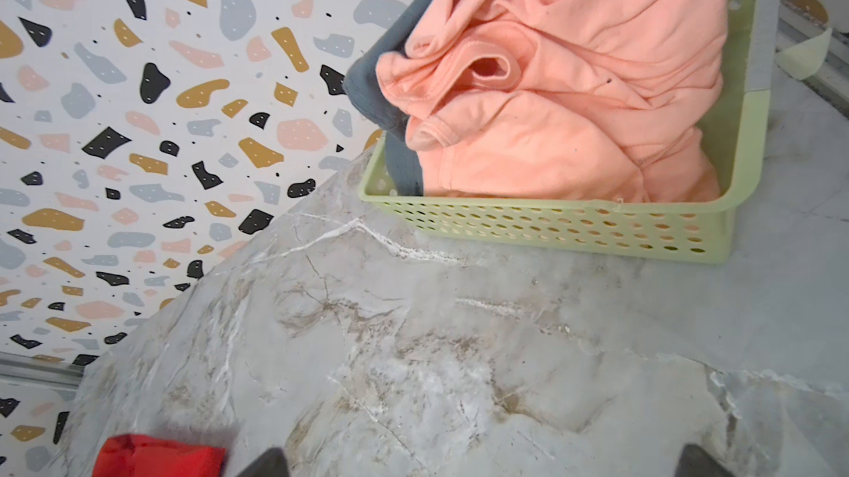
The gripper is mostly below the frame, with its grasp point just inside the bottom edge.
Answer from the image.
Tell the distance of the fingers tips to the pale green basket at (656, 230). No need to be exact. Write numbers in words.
Seventeen centimetres
